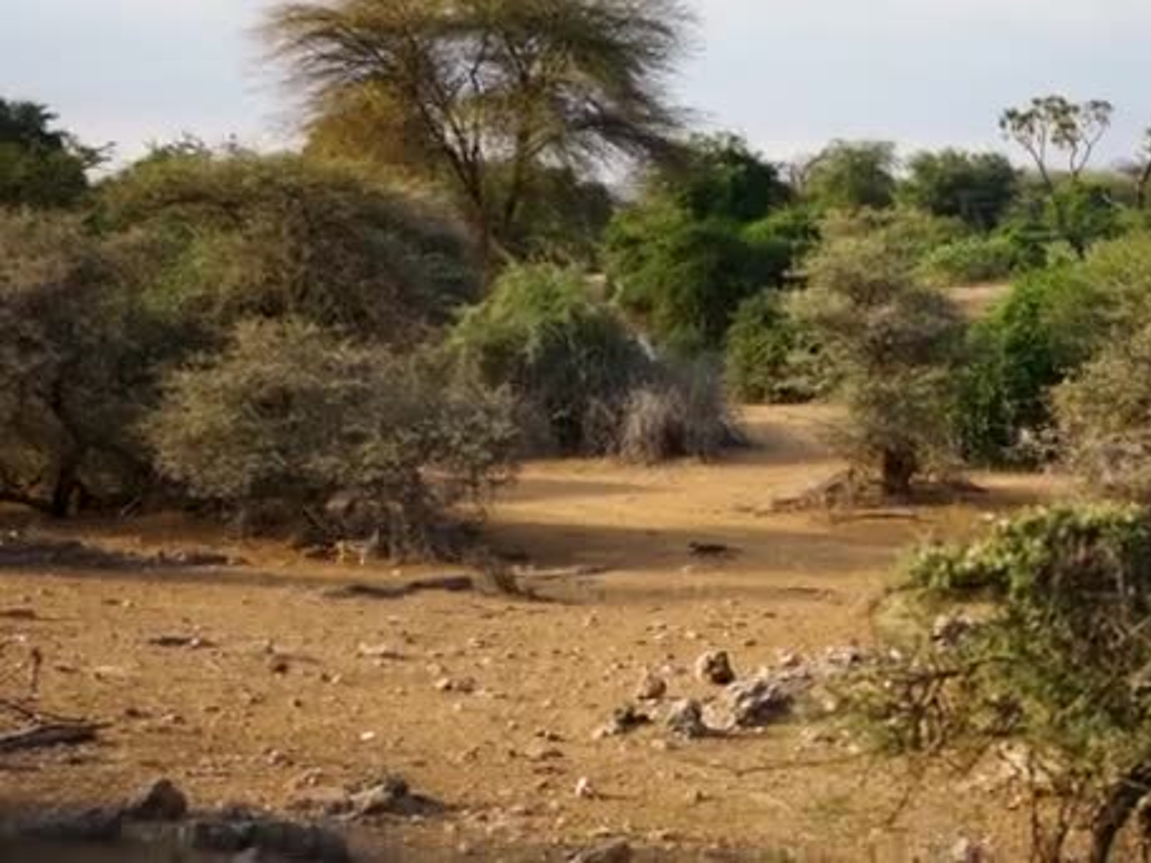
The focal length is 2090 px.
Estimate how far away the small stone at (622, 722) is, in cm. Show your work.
Edges: (594, 736), (648, 713)
True size ~ 24.3 cm
Size in pixels = sqrt((648 - 594)**2 + (736 - 713)**2) = 59 px
Depth = focal length * true size / size in pixels = 2090 * 24.3 / 59 = 860.8 cm
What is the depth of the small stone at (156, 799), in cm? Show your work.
Edges: (123, 807), (188, 807)
True size ~ 21.8 cm
Size in pixels = 188 - 123 = 65 px
Depth = focal length * true size / size in pixels = 2090 * 21.8 / 65 = 701.0 cm
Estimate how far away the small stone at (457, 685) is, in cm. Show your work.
Edges: (433, 683), (476, 685)
True size ~ 19.1 cm
Size in pixels = sqrt((476 - 433)**2 + (685 - 683)**2) = 43 px
Depth = focal length * true size / size in pixels = 2090 * 19.1 / 43 = 928.3 cm
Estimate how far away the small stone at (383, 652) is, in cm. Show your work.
Edges: (357, 650), (402, 651)
True size ~ 21.5 cm
Size in pixels = sqrt((402 - 357)**2 + (651 - 650)**2) = 45 px
Depth = focal length * true size / size in pixels = 2090 * 21.5 / 45 = 998.6 cm
